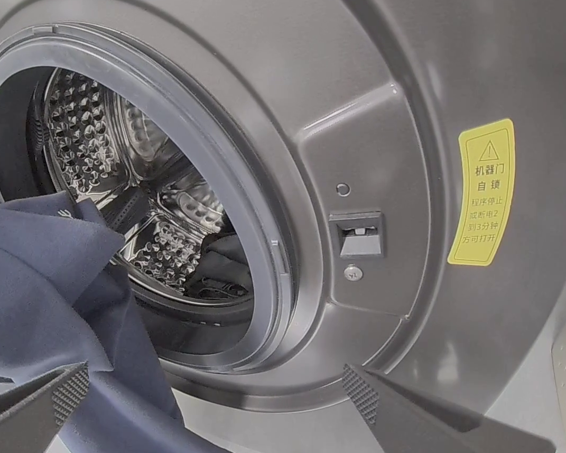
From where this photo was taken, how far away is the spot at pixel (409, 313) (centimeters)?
13.6cm
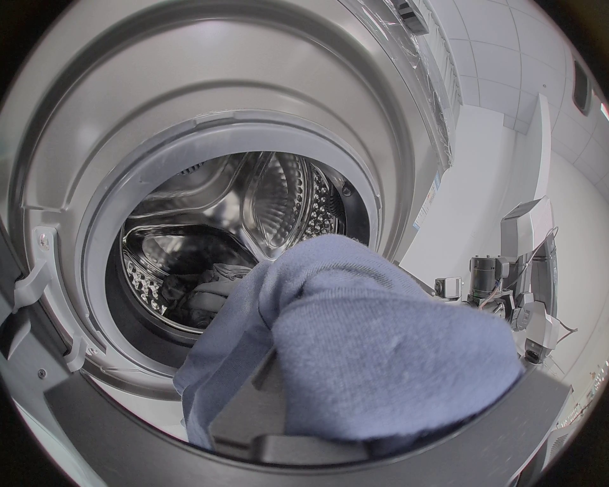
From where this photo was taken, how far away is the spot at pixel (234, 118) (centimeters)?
6.8cm
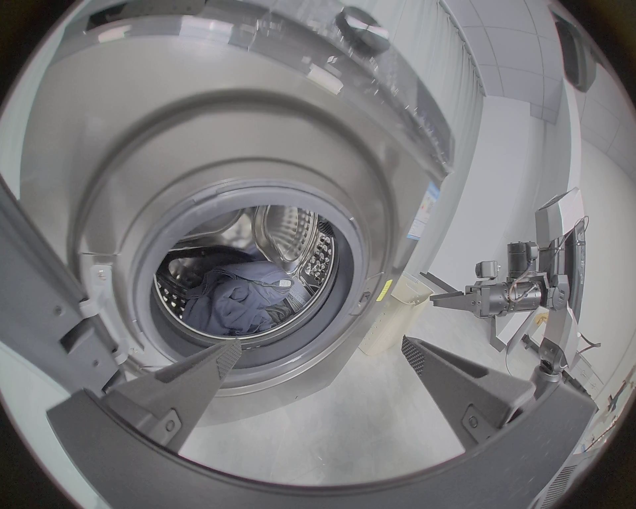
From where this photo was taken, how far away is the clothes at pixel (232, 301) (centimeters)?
36.0cm
